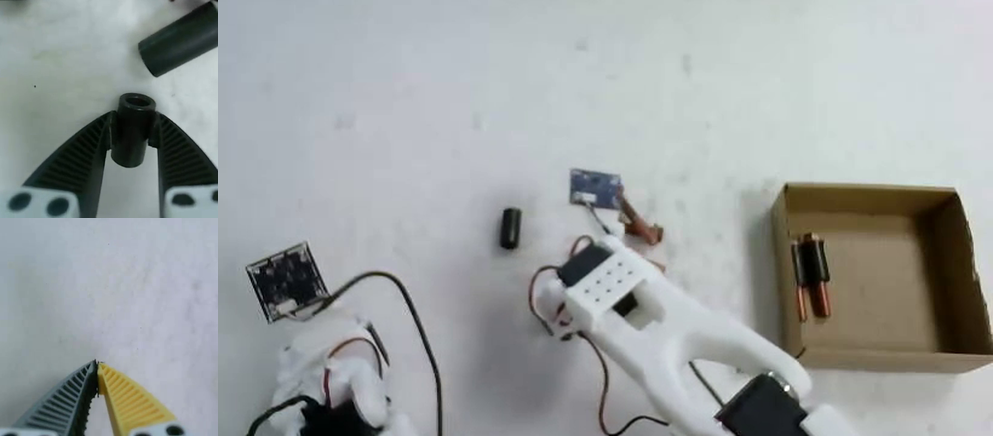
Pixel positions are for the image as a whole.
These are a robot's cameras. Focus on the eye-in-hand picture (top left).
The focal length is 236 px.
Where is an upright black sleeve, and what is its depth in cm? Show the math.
Location: (132, 140)
Endpoints: (118, 164), (142, 94)
Span in pixels = sqrt((142 - 118)^2 + (164 - 94)^2) = 74 px
Real span: about 4.3 cm
Depth = focal length * real span / span in pixels = 236 * 4.3 / 74 = 13.7 cm
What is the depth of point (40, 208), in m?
0.071
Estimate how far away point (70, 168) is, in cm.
9.3
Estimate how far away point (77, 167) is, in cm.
9.4
